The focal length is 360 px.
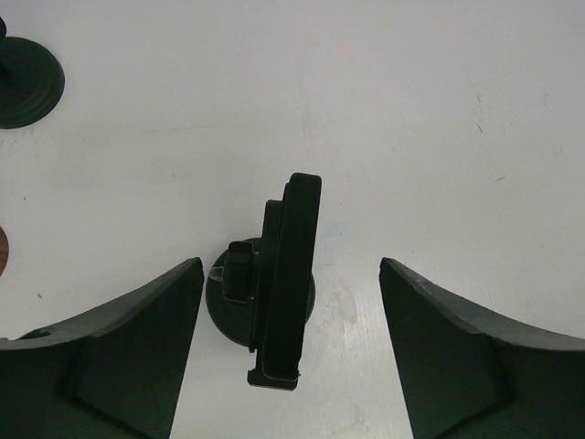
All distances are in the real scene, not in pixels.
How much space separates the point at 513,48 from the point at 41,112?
0.596 m

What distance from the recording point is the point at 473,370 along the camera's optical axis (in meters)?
0.072

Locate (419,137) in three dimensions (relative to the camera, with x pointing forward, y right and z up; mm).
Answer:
(432, 150, 106)

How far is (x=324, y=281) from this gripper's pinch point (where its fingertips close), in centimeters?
23.9

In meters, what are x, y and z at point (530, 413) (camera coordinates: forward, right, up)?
(0.059, 0.039, -0.031)

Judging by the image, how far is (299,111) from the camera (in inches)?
16.97

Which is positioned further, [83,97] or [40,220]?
[83,97]

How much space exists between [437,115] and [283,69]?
199 mm

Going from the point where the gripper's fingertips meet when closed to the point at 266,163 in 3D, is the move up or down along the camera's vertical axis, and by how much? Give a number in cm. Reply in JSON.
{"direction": "up", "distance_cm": 8.8}

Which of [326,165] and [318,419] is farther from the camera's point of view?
[326,165]

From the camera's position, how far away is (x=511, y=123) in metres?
0.446

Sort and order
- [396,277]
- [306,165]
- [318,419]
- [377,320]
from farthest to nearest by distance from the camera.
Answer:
[306,165] > [377,320] > [318,419] > [396,277]

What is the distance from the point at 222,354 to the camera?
35.8cm

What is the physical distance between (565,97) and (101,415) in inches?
23.14

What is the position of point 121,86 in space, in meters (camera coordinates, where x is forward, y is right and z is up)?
(0.425, -0.208, 0.166)

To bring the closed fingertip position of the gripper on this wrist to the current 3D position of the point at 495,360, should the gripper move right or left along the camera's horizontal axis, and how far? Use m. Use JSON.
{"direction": "right", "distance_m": 0.038}

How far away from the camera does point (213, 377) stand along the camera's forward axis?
35.2cm

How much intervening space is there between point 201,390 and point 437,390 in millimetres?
311

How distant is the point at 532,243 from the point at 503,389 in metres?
0.419

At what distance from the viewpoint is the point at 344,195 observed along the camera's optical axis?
408mm

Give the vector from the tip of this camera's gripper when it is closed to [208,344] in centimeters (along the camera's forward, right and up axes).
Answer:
(21.0, -8.5, -10.2)

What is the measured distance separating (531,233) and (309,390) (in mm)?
307

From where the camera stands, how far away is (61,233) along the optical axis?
377 mm

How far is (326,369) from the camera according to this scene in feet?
1.182

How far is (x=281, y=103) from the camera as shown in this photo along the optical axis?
43.2 cm

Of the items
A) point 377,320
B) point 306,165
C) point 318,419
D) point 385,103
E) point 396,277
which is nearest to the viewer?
point 396,277

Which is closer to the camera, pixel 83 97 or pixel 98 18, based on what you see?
pixel 83 97
